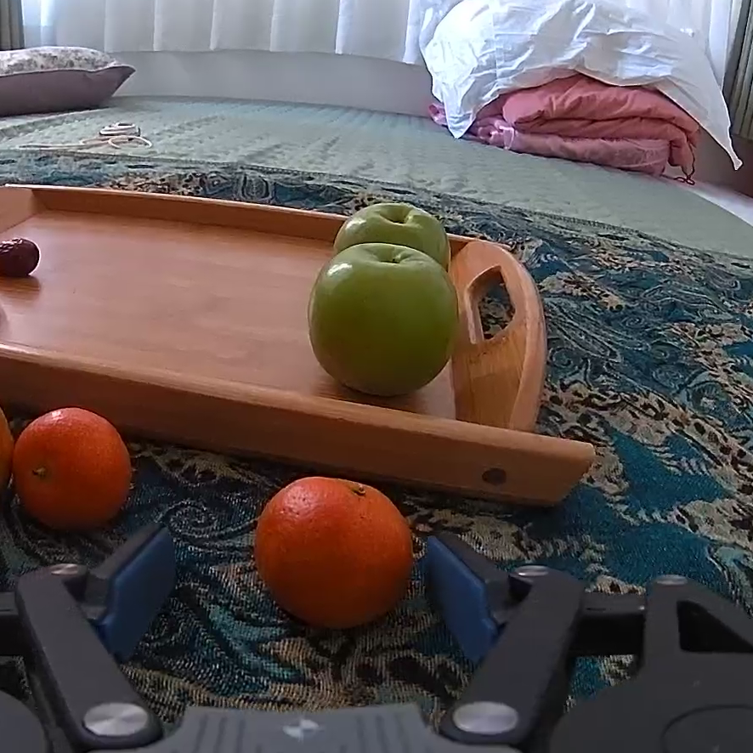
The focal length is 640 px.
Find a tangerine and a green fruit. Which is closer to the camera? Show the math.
Tangerine: pixel (332, 542), depth ~ 14.4 cm
Green fruit: pixel (384, 304), depth ~ 21.7 cm
Depths: 14.4 < 21.7
Answer: tangerine
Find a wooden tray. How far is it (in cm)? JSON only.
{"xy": [162, 312], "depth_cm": 29.4}
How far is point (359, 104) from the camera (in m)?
1.610
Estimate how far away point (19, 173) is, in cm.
60.7
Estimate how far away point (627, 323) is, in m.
0.360
